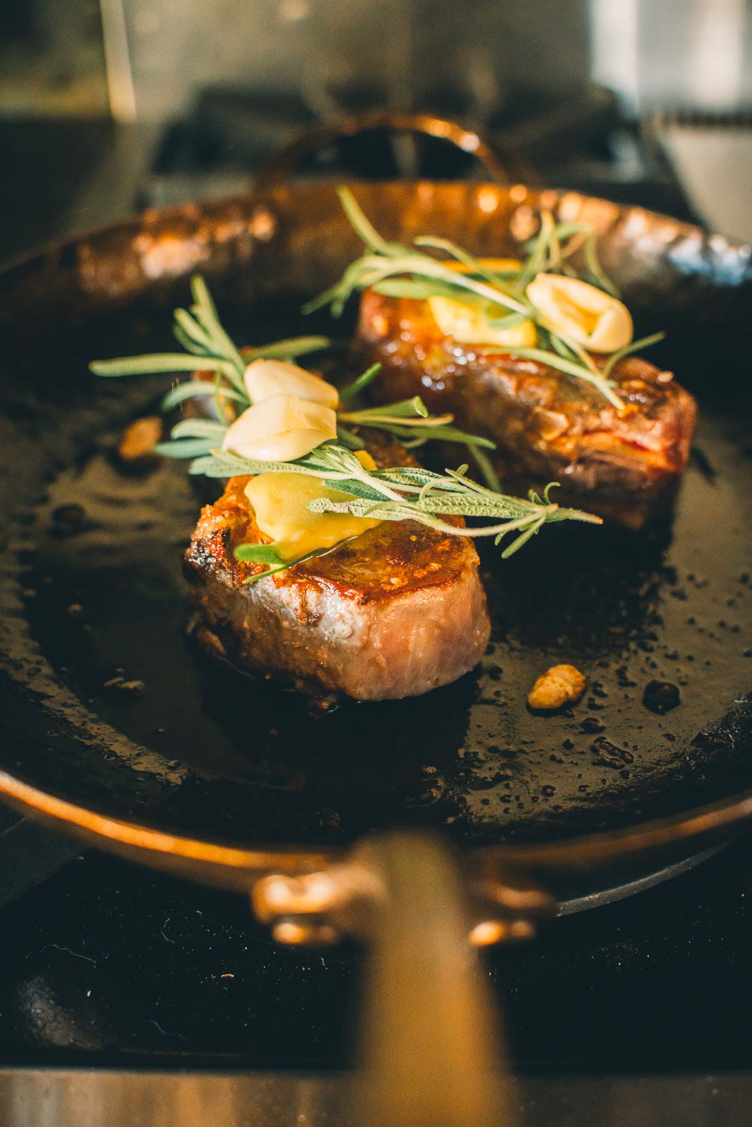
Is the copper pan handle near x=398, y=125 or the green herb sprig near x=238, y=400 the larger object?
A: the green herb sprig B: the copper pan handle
A
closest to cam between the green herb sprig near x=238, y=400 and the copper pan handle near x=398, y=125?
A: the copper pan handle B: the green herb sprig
B
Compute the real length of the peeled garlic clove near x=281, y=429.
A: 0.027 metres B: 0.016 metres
A
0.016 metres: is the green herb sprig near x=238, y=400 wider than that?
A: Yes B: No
A
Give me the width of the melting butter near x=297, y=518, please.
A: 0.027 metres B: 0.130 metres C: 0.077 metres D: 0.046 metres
A
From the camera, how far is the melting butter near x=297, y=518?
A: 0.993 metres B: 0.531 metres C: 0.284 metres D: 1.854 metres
C
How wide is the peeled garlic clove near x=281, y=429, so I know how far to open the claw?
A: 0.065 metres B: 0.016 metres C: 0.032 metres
B
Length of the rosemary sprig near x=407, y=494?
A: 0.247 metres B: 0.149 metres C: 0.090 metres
C
